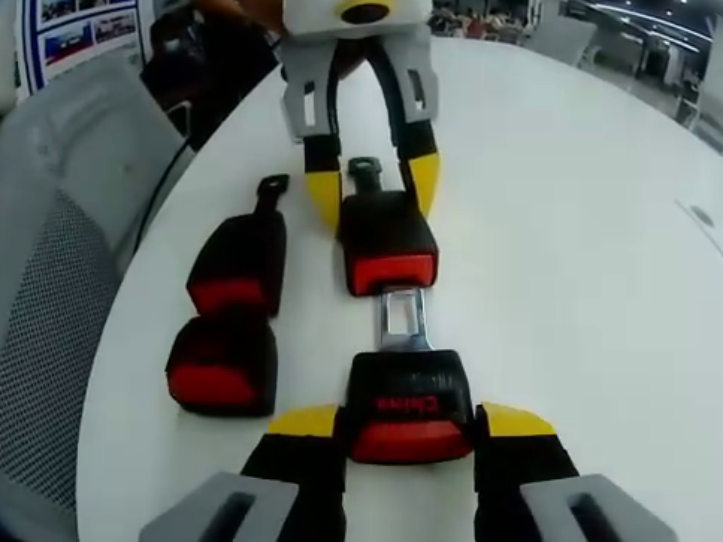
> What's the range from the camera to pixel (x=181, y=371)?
4.7 inches.
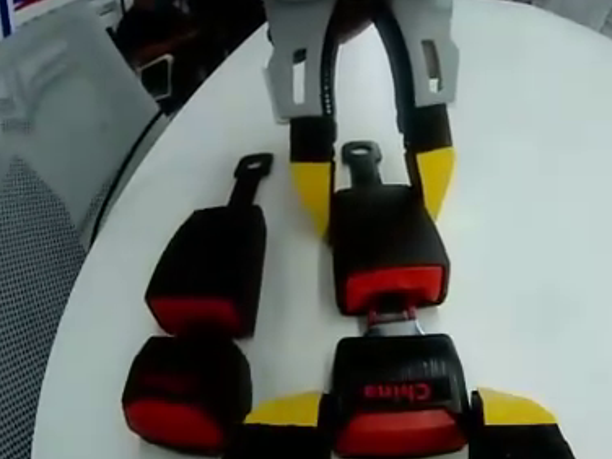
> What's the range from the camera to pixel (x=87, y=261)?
8.9 inches.
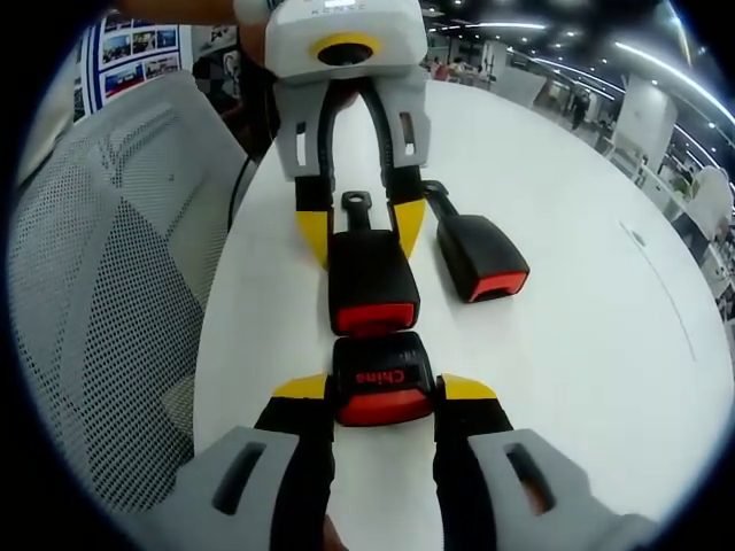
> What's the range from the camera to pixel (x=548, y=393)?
4.8 inches.
